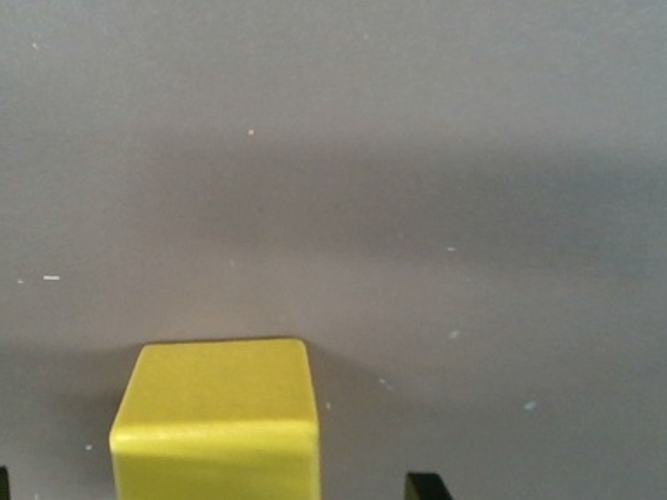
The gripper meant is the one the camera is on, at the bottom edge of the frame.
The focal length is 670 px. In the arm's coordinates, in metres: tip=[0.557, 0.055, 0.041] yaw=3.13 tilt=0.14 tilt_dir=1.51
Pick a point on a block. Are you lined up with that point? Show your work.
Block: pixel (221, 493)
Going straight down, the gripper lands at: (213, 488)
Offset right in the picture ~ 0.002 m
Offset up in the picture ~ 0.001 m
Picture right, in the arm's axes = (cos(yaw), sin(yaw)) = (cos(3.13), sin(3.13)) = (-1.000, 0.012)
Picture up, in the arm's axes = (-sin(yaw), cos(yaw)) = (-0.012, -1.000)
Move = offset right * picture right + offset up * picture up = 0.002 * (-1.000, 0.012) + 0.001 * (-0.012, -1.000) = (-0.002, -0.001) m
New position = tip + move = (0.557, 0.055) + (-0.002, -0.001) = (0.555, 0.054) m
Distance to move = sqrt((-0.002)**2 + (-0.001)**2) = 0.002 m
Lined up (within 0.02 m)? 0.002 < 0.02, so yes
